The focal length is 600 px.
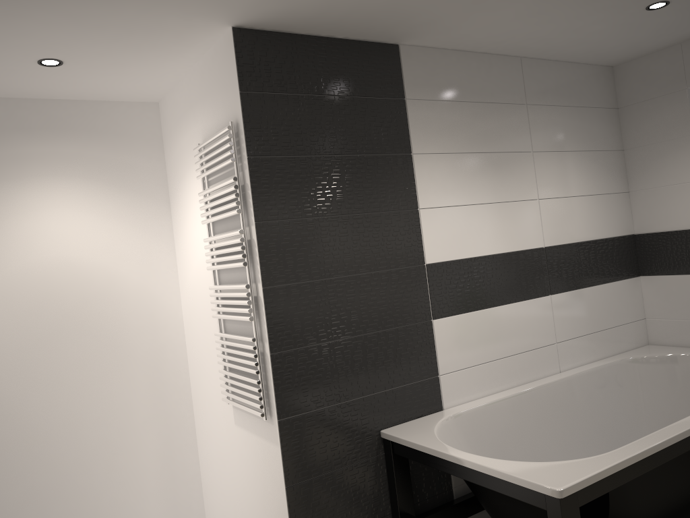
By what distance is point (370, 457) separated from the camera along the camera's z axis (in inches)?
108

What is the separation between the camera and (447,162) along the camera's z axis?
3127 millimetres

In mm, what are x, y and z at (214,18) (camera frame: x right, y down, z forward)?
(-535, -905, 2450)

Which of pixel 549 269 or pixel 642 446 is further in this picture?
pixel 549 269

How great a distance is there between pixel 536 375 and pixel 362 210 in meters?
1.44

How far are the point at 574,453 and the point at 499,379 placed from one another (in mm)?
603

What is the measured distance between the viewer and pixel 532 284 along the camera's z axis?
11.1 feet

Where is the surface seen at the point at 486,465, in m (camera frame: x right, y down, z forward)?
(0.52, 0.83, 2.20)

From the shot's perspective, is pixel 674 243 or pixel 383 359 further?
pixel 674 243

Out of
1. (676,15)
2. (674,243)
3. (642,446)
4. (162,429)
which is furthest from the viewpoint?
(674,243)

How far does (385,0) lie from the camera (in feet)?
8.11

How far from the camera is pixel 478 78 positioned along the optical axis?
330cm

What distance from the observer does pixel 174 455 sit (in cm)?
344

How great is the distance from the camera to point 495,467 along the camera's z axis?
7.10ft

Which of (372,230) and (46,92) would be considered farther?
(46,92)

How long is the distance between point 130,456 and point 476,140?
2.58 m

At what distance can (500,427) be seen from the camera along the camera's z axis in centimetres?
303

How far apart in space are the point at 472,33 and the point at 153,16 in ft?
5.06

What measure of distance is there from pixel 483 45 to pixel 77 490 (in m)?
3.21

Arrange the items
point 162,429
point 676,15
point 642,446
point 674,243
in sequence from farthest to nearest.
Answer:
1. point 674,243
2. point 162,429
3. point 676,15
4. point 642,446

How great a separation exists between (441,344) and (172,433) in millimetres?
1648

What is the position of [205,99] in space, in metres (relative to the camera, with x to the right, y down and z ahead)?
(-0.67, -0.68, 2.89)

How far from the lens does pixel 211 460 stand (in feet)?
10.9
